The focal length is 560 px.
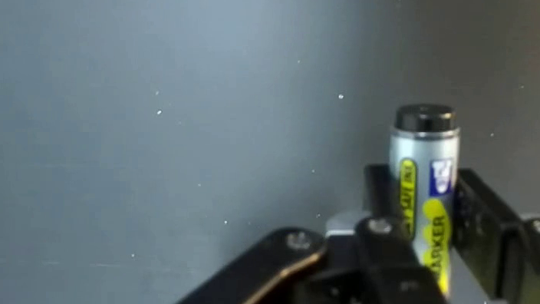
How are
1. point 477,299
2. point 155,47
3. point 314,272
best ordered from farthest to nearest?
point 155,47
point 477,299
point 314,272

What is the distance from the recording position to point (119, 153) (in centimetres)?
38.3

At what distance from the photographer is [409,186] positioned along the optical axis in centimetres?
15.5

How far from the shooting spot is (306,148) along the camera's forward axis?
365mm

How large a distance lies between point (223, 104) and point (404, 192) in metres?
0.23

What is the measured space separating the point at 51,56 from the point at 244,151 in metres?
0.14

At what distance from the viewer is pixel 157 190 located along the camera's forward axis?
1.243ft

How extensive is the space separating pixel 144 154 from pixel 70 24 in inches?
3.95

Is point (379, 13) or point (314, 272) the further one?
point (379, 13)

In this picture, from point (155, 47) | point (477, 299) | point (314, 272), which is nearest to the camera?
point (314, 272)

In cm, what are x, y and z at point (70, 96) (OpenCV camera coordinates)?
(-13.1, -3.7, 38.8)

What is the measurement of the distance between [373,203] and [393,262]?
0.04 metres

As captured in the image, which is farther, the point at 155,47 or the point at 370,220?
the point at 155,47

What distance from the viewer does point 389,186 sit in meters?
0.15

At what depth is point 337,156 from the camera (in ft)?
1.19

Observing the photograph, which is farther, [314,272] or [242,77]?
[242,77]

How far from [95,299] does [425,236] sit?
0.29 meters

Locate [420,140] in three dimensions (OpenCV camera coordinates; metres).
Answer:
(0.042, -0.003, 0.152)

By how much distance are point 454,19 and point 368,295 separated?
285 millimetres

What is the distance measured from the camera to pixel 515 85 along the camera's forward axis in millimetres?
347

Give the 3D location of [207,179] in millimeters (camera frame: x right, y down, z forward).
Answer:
(-40, 18, 374)

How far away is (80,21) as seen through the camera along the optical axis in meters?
0.39

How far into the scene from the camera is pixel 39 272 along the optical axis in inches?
15.32
